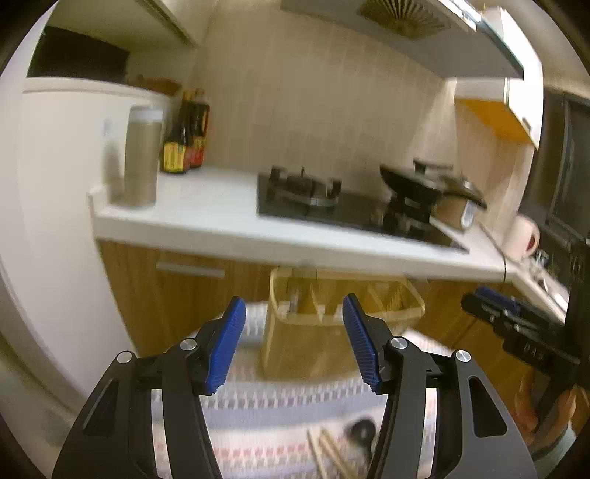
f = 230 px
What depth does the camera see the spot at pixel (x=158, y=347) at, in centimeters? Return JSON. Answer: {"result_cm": 51.9}
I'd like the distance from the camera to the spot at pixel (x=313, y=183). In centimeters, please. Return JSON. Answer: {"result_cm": 66.2}
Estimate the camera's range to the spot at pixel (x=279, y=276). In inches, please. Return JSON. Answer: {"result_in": 9.7}
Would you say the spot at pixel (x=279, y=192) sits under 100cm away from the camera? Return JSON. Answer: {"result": true}
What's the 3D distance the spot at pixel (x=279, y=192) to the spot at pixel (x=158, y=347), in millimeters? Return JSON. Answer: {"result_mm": 578}
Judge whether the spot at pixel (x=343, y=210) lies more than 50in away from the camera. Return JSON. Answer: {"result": false}
